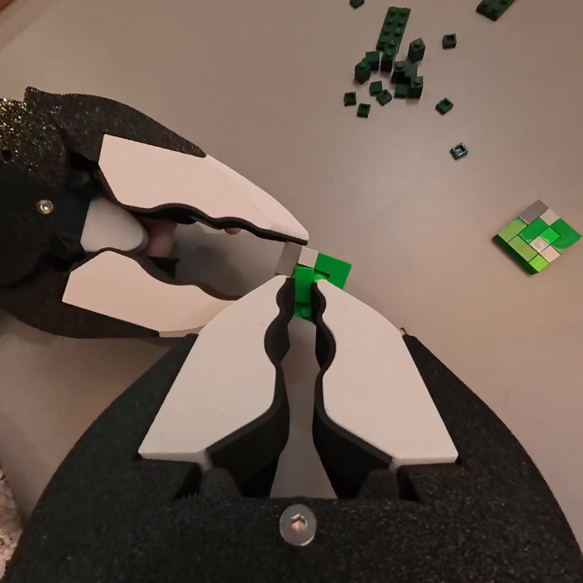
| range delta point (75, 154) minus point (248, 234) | -9.1 cm |
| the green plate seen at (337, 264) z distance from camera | 14.5 cm |
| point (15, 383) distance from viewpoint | 24.0 cm |
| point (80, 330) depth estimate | 13.5 cm |
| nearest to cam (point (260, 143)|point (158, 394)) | point (158, 394) |
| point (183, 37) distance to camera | 27.0 cm |
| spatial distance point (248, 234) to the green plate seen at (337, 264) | 10.0 cm |
